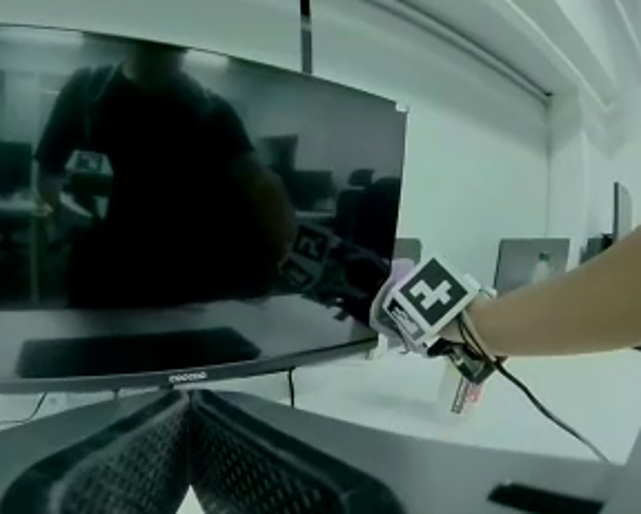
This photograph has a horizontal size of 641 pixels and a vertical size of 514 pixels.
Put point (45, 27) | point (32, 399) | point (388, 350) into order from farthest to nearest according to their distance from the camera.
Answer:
point (388, 350) → point (32, 399) → point (45, 27)

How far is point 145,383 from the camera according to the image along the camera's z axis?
32.7 centimetres

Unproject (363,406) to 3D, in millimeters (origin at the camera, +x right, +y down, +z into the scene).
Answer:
(80, 242, 561)

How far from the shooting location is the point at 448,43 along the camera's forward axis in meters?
1.292

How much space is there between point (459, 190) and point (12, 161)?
4.760 feet

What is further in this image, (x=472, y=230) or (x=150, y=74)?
(x=472, y=230)

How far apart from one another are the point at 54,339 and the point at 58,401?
204 millimetres

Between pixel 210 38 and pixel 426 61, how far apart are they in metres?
0.858

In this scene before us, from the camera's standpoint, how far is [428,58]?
1.213 m

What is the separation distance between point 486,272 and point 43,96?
1726mm

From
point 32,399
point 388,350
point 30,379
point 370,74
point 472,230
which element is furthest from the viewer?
point 472,230

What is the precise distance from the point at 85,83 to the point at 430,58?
4.338ft

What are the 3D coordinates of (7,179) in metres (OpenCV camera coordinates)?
(-0.263, -0.066, 0.200)

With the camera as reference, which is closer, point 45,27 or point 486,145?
point 45,27

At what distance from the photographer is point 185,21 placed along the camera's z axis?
649 millimetres

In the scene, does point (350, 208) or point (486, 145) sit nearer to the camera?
point (350, 208)

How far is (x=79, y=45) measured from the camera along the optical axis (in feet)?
0.706

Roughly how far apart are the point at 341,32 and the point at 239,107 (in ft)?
2.698

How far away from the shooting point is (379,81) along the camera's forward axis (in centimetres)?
105.6

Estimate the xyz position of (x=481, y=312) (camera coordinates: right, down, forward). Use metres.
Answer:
(0.173, 0.059, 0.374)

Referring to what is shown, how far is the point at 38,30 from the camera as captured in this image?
188 millimetres

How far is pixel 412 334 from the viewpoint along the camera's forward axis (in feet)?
1.336

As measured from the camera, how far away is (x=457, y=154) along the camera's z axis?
4.459 ft
